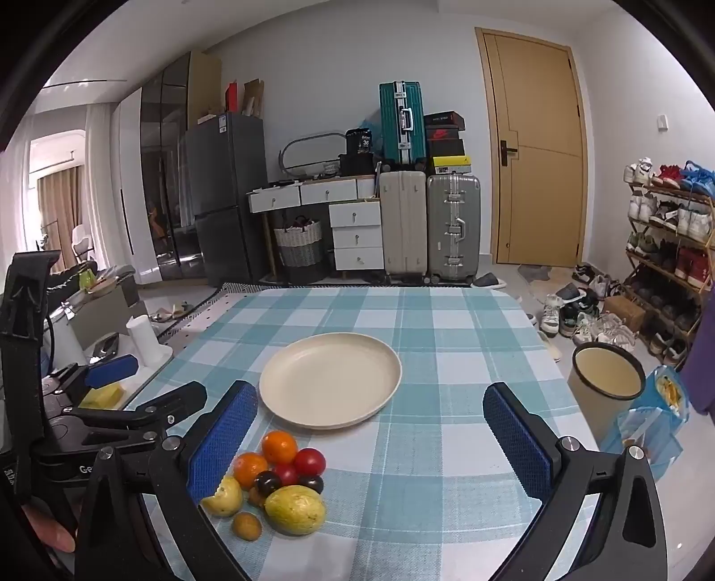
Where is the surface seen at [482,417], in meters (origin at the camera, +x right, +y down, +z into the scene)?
(0.140, 0.135, 0.304)

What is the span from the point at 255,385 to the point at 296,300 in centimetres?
31.4

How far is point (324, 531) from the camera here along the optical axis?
7.43 inches

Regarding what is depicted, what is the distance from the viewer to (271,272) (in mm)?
2266

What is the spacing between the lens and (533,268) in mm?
2122

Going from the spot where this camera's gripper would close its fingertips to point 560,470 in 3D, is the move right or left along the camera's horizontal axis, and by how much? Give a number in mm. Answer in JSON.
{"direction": "right", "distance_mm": 53}

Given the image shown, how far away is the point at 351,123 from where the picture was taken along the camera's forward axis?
187.1 centimetres

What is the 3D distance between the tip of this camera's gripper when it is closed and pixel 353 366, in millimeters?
283

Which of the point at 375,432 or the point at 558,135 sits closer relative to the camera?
the point at 375,432

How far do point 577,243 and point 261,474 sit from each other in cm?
285.6

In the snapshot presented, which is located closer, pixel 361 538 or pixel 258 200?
pixel 361 538

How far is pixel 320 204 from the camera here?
6.340 ft

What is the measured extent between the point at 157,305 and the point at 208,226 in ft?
2.783

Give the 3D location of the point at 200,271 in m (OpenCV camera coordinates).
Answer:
(-1.688, -0.372, 2.340)

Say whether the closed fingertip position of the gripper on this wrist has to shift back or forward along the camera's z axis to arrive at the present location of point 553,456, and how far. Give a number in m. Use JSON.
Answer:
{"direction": "back", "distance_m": 0.071}

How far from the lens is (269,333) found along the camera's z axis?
0.514 meters

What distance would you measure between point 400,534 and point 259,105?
282.1 centimetres

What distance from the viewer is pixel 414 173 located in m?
1.626

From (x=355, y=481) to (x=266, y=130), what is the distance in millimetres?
2654

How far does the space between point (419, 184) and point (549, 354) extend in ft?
5.083

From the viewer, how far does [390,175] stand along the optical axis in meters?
1.659

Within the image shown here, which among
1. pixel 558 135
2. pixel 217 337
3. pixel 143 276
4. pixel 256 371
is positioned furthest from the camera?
pixel 143 276

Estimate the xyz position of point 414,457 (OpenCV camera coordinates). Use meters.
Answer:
(0.048, 0.161, 0.265)

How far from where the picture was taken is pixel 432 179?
1.619 m

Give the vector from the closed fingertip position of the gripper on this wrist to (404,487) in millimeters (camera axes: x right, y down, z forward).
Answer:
(32, 142, 103)

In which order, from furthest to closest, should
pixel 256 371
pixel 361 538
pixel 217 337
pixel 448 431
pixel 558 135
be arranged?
pixel 558 135
pixel 217 337
pixel 256 371
pixel 448 431
pixel 361 538

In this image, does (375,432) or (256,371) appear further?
(256,371)
